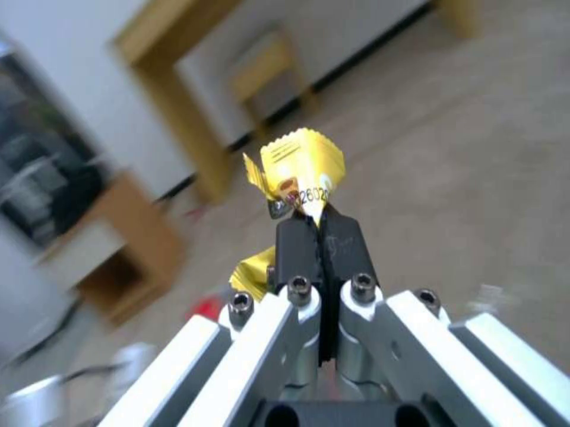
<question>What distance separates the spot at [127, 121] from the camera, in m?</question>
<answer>Approx. 2.09 m.</answer>
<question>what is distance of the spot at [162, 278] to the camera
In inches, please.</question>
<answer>Approx. 56 in.</answer>
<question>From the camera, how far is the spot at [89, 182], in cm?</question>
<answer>Approx. 132 cm.</answer>
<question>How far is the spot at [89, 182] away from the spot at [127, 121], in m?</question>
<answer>Approx. 0.91 m.</answer>
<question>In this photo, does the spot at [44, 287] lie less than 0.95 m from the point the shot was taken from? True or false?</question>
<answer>False.</answer>
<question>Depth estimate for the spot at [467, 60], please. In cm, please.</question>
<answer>Approx. 111 cm.</answer>
